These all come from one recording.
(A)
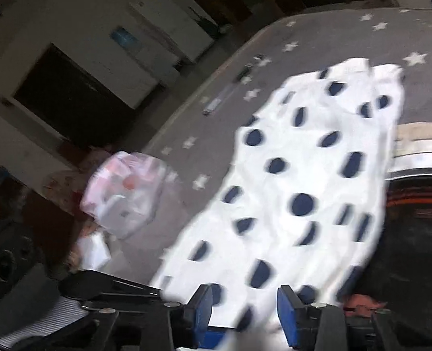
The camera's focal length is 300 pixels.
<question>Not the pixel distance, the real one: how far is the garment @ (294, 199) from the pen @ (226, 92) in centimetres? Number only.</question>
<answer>35.5</answer>
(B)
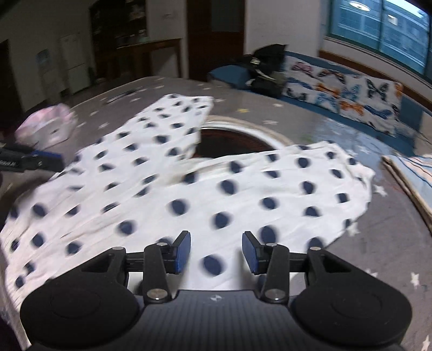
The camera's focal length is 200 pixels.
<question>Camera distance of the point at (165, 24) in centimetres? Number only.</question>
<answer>216.0</answer>
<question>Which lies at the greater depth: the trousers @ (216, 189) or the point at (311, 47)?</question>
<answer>point at (311, 47)</answer>
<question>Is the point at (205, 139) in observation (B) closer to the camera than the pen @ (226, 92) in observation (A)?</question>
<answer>Yep.</answer>
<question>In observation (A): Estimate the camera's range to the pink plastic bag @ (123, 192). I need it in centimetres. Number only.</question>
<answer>40.6</answer>
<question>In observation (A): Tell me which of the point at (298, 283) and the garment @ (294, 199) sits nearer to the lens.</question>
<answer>point at (298, 283)</answer>
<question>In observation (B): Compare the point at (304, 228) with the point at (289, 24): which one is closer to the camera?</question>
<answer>point at (304, 228)</answer>
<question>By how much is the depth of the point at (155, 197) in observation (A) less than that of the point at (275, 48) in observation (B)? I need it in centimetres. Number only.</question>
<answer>108.7</answer>
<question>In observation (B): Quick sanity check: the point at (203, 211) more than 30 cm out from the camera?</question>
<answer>Nope.</answer>
